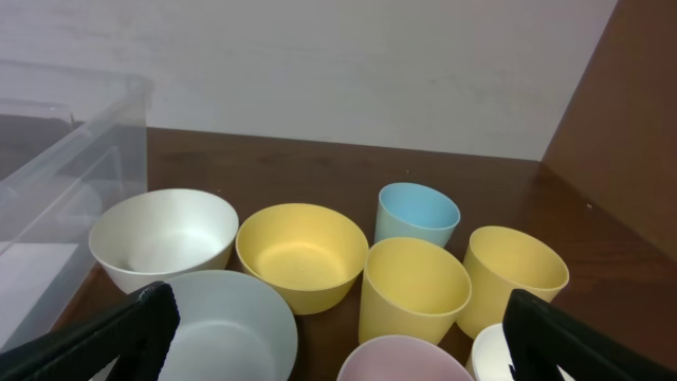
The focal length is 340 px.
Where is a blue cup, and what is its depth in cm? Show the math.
Location: (419, 213)
Edge pixels: (378, 212), (459, 216)
Apparent span = √((459 - 378)² + (216 - 212)²) = 81 px
True span ≈ 7.6 cm
Depth = focal length · true span / apparent span = 340 · 7.6 / 81 = 31.9 cm
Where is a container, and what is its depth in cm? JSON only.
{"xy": [71, 109], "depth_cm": 35.5}
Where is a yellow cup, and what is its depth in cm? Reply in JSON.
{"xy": [417, 289], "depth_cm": 28.3}
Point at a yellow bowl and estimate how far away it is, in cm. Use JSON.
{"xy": [302, 245], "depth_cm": 36.7}
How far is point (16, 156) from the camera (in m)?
0.37
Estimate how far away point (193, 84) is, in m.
0.54
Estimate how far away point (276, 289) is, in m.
0.26
